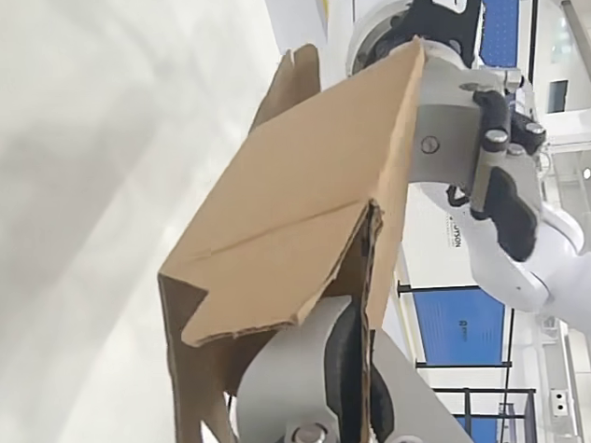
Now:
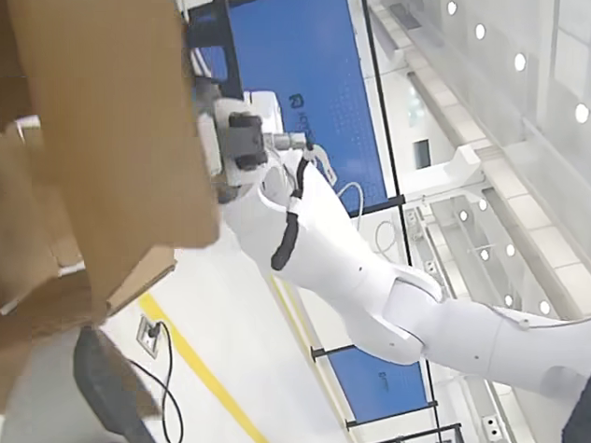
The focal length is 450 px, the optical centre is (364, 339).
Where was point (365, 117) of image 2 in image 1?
[510, 44]
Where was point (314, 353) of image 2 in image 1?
[400, 288]
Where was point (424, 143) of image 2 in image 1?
[562, 84]
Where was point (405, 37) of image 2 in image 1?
out of view
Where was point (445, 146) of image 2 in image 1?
[586, 92]
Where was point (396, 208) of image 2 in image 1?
hidden
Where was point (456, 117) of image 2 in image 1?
out of view
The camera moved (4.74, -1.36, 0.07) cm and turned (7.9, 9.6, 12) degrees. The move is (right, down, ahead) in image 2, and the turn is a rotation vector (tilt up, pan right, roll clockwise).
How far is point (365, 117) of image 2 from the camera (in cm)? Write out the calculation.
Match in image 1: (510, 44)
Lens distortion: too large to triangulate
Depth: about 284.7 cm
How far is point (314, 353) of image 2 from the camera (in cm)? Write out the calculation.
Match in image 1: (400, 288)
Lens distortion: small
With the camera's turn undone = (400, 288) rotated by (-7.9, -9.6, -12) degrees = (320, 351)
Shift in x = 320 - 314 = 6 px, too small to triangulate
Depth: about 430.5 cm
